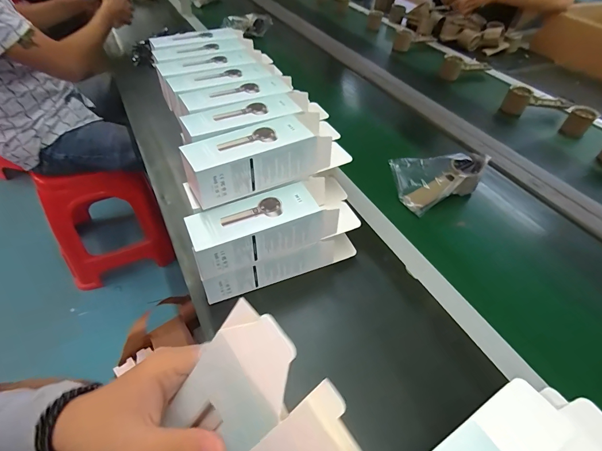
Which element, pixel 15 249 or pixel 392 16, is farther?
pixel 15 249

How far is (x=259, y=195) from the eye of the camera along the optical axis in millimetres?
435

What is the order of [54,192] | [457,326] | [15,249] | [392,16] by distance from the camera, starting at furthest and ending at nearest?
[15,249]
[392,16]
[54,192]
[457,326]

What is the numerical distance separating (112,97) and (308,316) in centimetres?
101.4

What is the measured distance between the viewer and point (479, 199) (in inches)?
24.46

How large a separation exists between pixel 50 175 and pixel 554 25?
170.9 cm

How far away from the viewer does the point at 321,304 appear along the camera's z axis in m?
0.480

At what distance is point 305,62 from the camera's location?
1346 mm

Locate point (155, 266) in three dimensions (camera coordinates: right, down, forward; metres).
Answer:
(-0.570, 0.159, 1.299)

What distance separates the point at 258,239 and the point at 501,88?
3.243 feet

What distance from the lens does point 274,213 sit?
417 mm

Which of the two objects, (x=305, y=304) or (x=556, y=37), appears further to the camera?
(x=556, y=37)

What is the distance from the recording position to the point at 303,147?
429mm

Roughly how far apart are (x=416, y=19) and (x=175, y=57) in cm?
118.9

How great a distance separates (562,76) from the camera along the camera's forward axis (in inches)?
40.34

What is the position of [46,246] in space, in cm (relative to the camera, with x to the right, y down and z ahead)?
(-134.1, 11.2, 173.6)

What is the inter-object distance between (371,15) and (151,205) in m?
1.099

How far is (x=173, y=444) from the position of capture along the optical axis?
0.639ft

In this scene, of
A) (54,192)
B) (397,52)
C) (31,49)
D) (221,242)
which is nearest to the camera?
(221,242)

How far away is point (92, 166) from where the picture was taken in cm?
97.5

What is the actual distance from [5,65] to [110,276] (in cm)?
73.0

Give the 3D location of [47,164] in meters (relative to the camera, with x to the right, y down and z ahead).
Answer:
(-0.717, -0.174, 0.932)
